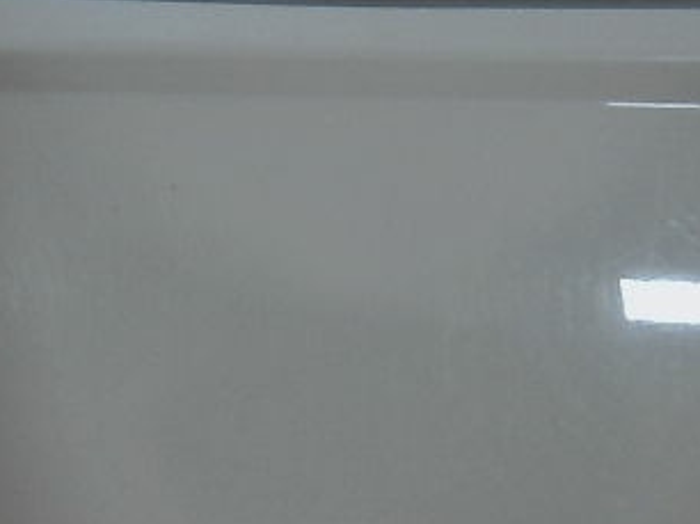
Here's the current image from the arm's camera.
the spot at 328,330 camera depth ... 24.5 cm
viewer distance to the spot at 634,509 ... 23.4 cm
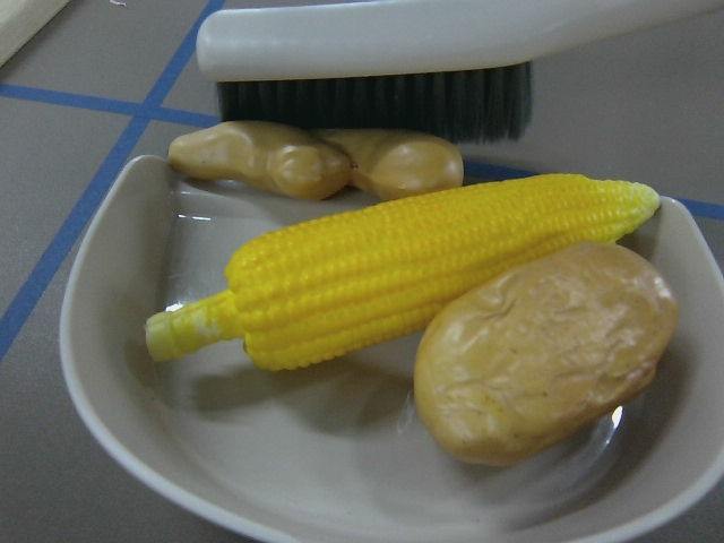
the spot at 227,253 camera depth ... 23.3 cm
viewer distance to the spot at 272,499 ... 17.8 cm
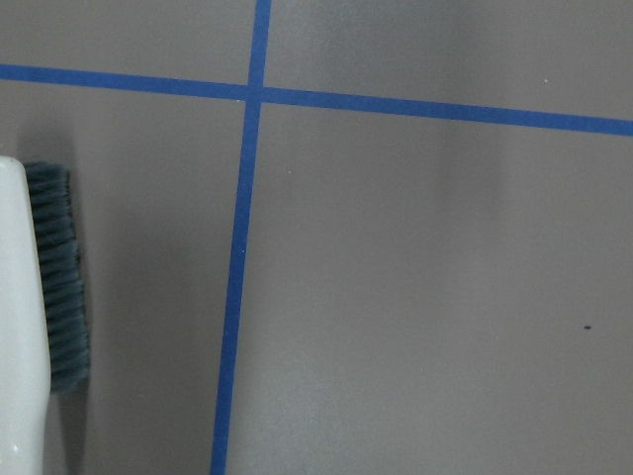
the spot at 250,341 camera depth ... 30.0 cm
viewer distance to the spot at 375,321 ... 29.9 cm
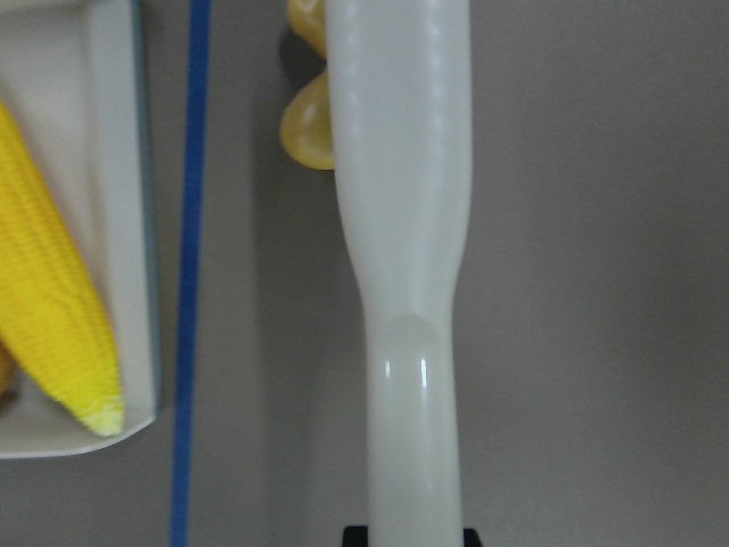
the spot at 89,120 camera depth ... 26.5 cm
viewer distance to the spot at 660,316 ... 28.2 cm
